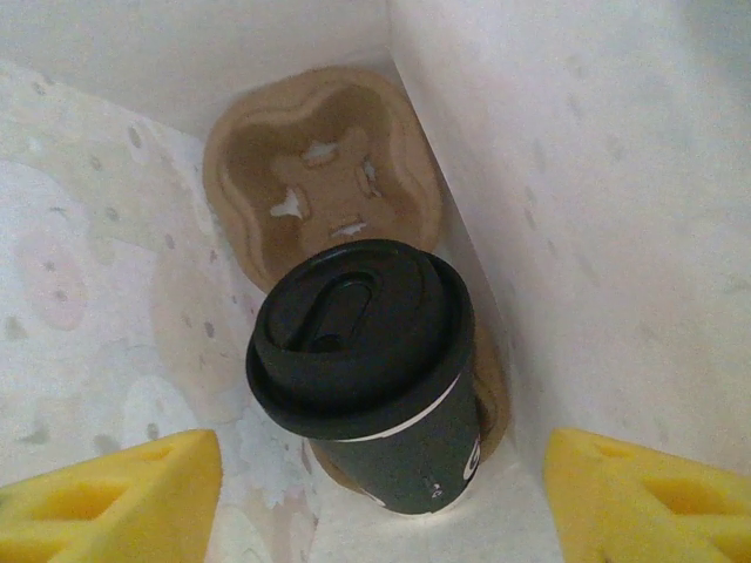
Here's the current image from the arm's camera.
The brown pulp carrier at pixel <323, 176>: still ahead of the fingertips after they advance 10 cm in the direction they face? Yes
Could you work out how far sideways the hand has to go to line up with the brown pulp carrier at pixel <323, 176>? Left by 1.3 in
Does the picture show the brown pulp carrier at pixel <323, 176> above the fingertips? Yes
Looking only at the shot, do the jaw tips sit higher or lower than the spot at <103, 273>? Lower
